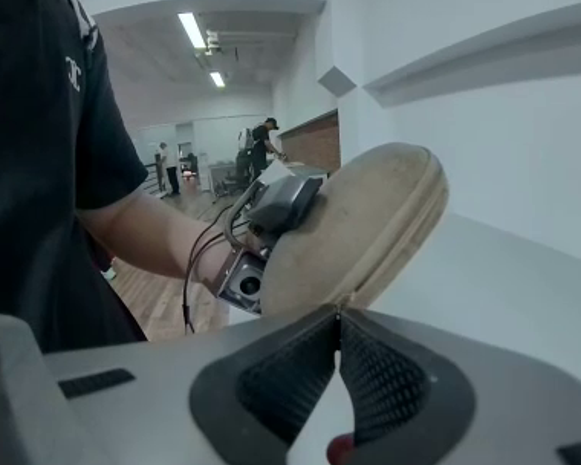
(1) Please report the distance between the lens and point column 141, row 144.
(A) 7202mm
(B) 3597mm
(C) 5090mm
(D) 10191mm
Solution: (C) 5090mm
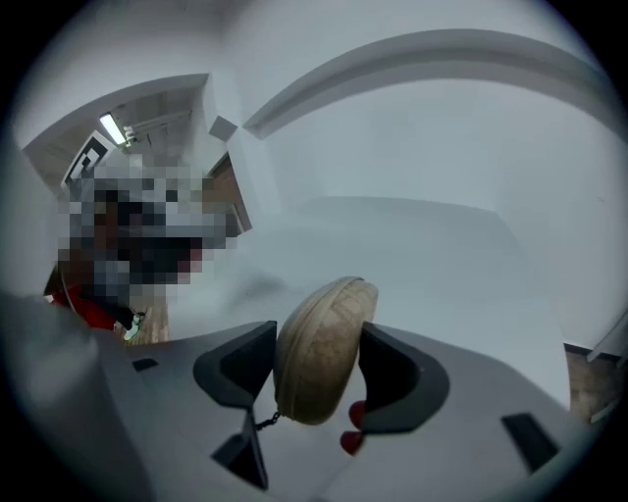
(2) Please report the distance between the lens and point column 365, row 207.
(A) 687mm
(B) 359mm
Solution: (A) 687mm
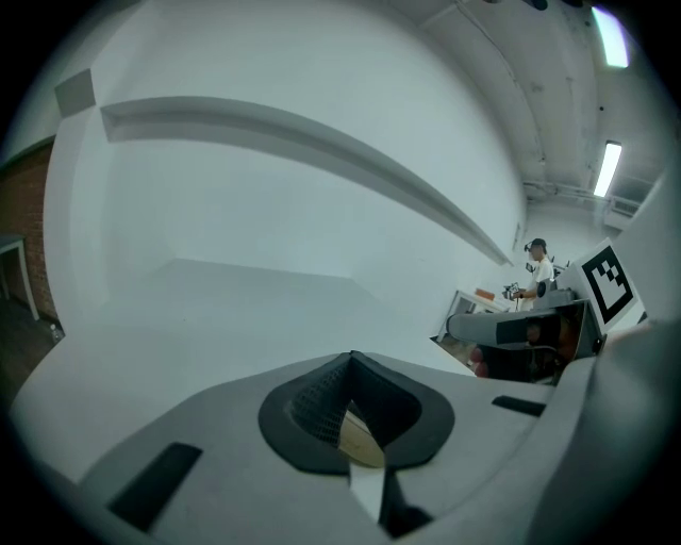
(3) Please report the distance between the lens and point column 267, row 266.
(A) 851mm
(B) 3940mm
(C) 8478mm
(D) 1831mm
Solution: (A) 851mm
